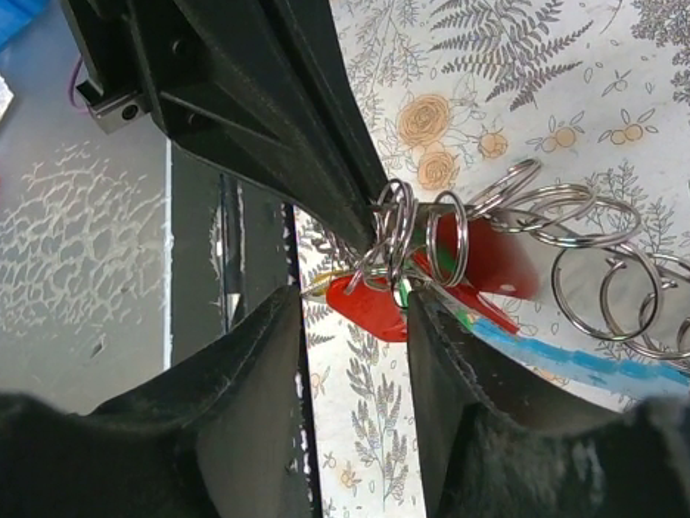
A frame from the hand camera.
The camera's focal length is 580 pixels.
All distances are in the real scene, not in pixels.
d(the spot at x=140, y=11, the spot at x=269, y=443): 11.9 cm.
spatial distance the spot at x=566, y=405 to the spot at x=314, y=86: 11.5 cm.
depth to the spot at x=314, y=86: 16.1 cm.
the spot at x=538, y=121 camera distance: 34.4 cm.
the spot at x=269, y=443 camera depth: 10.0 cm.
dist the spot at x=189, y=393 to the spot at x=538, y=121: 31.4 cm.
